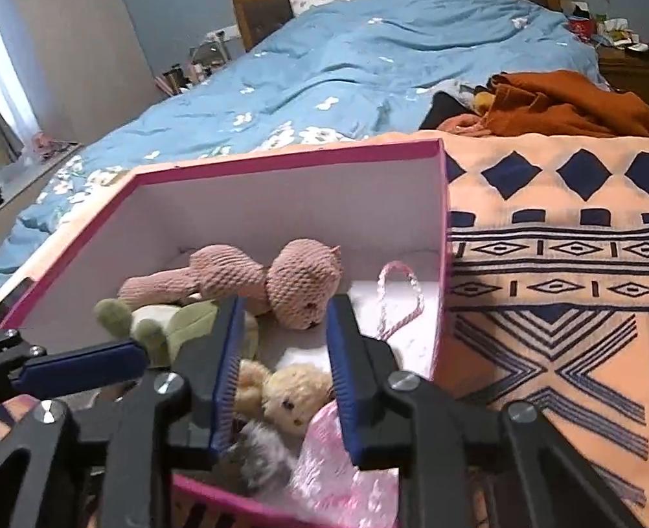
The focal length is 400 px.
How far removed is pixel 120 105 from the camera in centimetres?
232.7

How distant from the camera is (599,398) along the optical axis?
0.645 feet

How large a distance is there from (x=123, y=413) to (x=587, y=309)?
0.949ft

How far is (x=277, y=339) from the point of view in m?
0.30

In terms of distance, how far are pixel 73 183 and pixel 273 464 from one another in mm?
1126

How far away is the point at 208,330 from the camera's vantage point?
248mm

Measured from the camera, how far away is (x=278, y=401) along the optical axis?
0.699 feet

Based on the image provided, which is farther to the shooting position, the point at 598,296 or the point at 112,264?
the point at 112,264

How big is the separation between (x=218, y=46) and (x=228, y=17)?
196mm

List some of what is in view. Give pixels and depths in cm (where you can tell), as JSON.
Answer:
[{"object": "patterned orange blanket", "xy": [624, 267]}, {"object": "cream plush", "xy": [293, 400], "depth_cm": 21.1}]

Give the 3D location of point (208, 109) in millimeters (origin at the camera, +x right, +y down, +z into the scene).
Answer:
(-402, -536, 1279)

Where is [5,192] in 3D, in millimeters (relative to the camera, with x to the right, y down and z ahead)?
(-1861, -357, 1760)

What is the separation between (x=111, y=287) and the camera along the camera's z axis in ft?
1.09

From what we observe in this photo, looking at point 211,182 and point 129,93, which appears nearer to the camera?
point 211,182

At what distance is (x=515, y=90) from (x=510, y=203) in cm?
29.8

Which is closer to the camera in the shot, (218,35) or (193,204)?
(193,204)

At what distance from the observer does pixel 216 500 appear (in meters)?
0.12

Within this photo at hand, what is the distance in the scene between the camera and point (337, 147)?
0.28 meters
